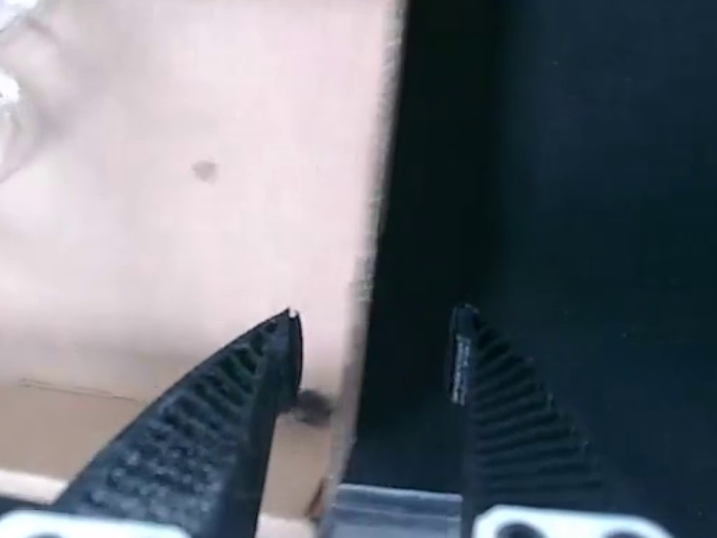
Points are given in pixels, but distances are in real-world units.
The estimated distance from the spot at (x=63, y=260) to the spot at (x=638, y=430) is 16.5 centimetres.
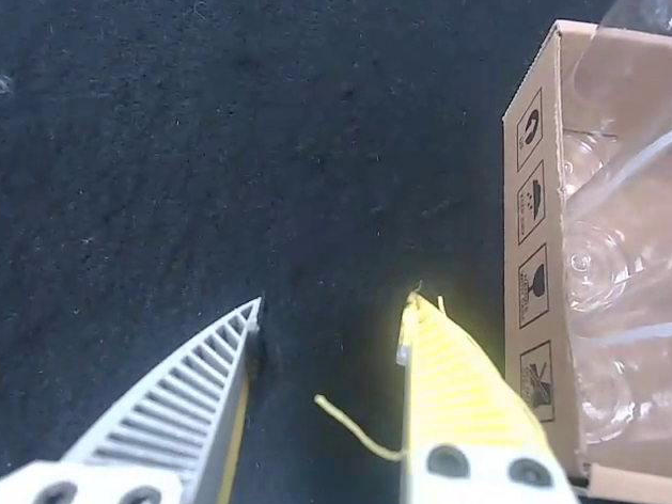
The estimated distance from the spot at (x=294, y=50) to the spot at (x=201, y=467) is 23.2 centimetres.
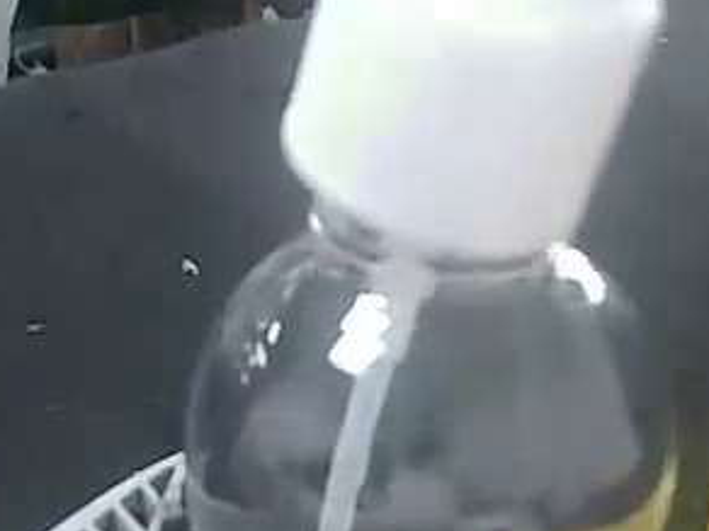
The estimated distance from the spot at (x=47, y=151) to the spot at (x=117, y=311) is 13.2 centimetres.
